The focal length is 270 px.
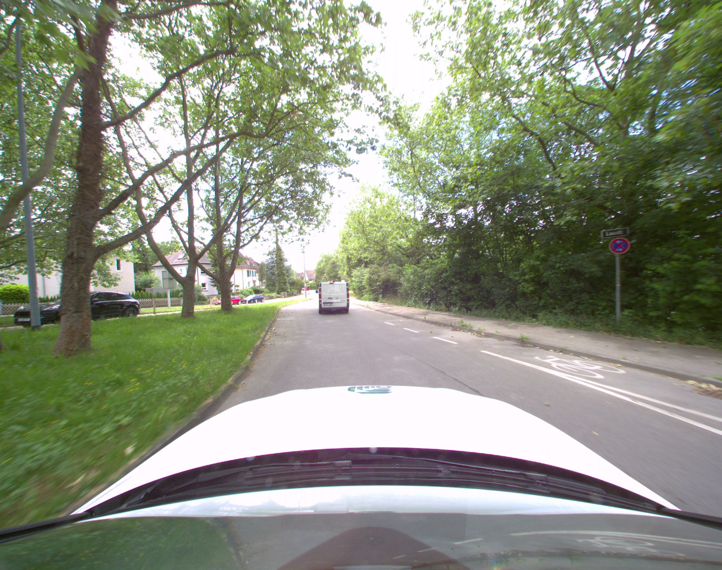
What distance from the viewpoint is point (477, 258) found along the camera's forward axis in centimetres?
1479

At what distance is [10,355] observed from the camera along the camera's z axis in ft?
18.3

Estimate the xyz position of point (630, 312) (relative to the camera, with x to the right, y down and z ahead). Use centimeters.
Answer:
(716, 79, 731)

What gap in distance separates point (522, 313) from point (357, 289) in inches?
1048

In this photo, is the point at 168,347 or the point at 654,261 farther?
the point at 654,261

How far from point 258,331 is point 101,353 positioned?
153 inches

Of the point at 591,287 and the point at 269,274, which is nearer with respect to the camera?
the point at 591,287

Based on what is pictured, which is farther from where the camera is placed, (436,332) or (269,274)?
(269,274)

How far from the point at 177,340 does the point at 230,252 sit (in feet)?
35.4

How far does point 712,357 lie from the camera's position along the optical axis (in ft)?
15.8

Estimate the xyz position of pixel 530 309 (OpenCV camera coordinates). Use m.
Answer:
(6.06, 0.96, 9.95)

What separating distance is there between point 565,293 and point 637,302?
1750 mm

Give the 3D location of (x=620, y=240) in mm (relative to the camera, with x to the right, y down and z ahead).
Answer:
(6786, -1142, 7208)

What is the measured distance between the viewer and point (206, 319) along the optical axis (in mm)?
11742

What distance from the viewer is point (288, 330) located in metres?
9.91

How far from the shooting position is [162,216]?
724 cm

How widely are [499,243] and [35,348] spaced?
14457 mm

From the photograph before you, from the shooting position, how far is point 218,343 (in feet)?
19.3

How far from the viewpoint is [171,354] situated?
17.8 ft

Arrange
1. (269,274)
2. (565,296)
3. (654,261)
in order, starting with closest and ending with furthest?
(654,261), (565,296), (269,274)

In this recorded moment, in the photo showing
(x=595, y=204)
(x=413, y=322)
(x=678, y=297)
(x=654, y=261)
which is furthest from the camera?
(x=413, y=322)

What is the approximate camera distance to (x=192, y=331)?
28.2 ft

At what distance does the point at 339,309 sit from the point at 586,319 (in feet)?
36.8
